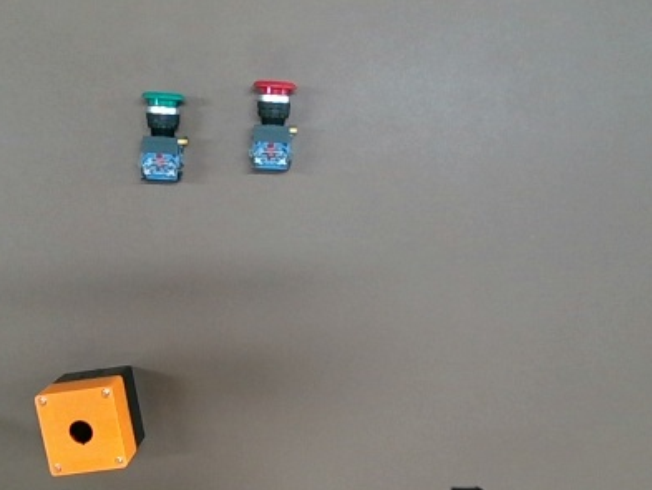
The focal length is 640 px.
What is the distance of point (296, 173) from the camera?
598 mm

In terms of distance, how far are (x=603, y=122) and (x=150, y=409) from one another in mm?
507

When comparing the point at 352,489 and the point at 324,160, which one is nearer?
the point at 324,160

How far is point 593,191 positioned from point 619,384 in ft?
0.622

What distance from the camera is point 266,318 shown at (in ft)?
2.015

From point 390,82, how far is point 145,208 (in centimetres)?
25.5

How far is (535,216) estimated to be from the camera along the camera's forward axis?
604 millimetres

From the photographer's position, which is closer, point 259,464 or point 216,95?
point 216,95

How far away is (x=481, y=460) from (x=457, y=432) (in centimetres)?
3.9

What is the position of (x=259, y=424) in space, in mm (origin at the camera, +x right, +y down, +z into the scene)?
(-66, 177, 627)

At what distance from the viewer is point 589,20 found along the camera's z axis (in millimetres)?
582

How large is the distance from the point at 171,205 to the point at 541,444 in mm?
429

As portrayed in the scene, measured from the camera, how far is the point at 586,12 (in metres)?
0.582

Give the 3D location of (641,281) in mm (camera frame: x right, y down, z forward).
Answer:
(297, 35, 613)

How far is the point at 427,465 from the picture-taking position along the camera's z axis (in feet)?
2.082

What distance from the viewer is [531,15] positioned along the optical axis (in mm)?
582

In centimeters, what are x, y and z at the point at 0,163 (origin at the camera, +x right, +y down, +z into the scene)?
(-30.6, -7.6, 59.3)

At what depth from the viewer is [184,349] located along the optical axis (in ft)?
2.025

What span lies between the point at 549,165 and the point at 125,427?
17.95 inches

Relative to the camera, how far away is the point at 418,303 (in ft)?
2.013
